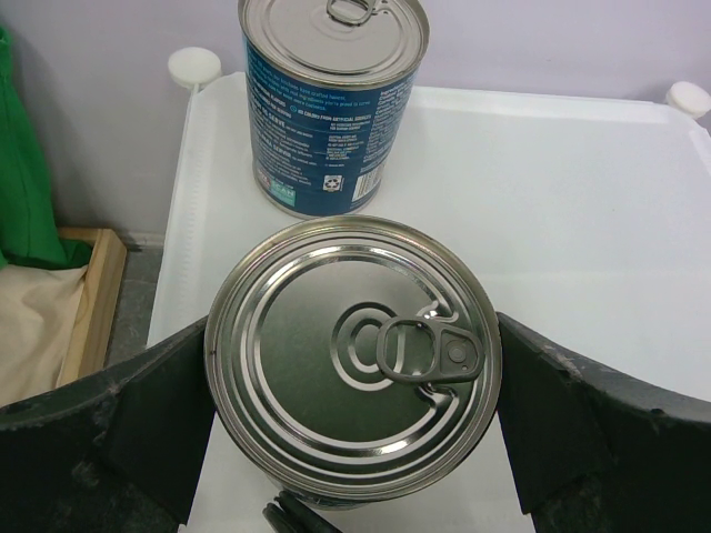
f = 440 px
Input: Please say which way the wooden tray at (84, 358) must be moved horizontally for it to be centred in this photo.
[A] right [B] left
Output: A
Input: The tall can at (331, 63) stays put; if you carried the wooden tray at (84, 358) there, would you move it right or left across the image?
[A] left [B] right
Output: B
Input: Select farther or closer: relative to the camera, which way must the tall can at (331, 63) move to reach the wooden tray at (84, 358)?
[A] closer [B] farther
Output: B
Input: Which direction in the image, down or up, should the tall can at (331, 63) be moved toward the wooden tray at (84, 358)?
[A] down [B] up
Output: A
